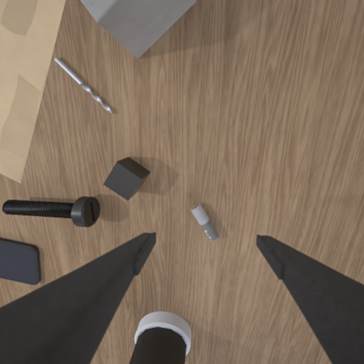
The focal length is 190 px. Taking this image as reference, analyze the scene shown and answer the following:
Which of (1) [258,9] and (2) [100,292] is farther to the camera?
(1) [258,9]

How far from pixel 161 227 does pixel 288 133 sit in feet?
0.641

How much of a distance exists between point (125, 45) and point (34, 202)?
0.214 metres

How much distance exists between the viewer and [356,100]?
180 millimetres

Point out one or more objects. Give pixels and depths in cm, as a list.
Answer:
- battery (204,222): 23.0 cm
- bolt (80,211): 22.4 cm
- cube (126,178): 20.7 cm

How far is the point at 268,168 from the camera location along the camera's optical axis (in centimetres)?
21.3

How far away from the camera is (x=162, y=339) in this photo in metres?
0.269

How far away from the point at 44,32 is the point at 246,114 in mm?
228

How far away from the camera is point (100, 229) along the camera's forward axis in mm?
272

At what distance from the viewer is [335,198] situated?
21.2 cm

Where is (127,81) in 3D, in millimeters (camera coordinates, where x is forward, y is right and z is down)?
(208, -58, -110)

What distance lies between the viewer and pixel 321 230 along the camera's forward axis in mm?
226

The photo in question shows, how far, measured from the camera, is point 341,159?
7.80 inches

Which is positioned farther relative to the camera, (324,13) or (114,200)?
(114,200)

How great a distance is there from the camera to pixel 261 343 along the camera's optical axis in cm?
29.7

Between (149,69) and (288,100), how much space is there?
0.152m

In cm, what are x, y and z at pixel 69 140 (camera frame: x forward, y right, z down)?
(23.9, -13.5, -5.1)
